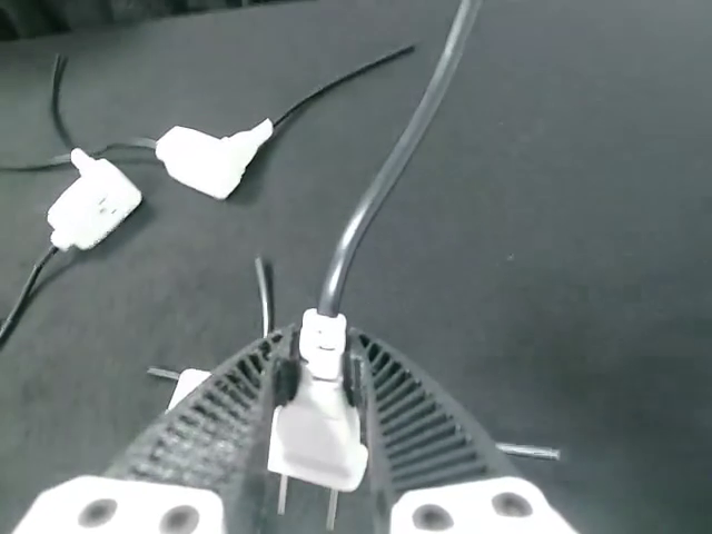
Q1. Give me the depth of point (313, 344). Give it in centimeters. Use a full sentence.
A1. The depth of point (313, 344) is 12.1 centimeters.

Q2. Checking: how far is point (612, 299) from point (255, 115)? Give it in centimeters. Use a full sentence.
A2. The segment joining point (612, 299) and point (255, 115) has a length of 24.3 centimeters.

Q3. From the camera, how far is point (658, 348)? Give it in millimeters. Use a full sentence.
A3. The range from the camera to point (658, 348) is 246 millimeters.

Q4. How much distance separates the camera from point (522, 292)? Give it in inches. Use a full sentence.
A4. The camera is separated from point (522, 292) by 10.5 inches.

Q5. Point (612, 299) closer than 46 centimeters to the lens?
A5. Yes

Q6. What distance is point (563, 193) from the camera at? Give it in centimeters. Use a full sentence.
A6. The range from the camera to point (563, 193) is 28.7 centimeters.

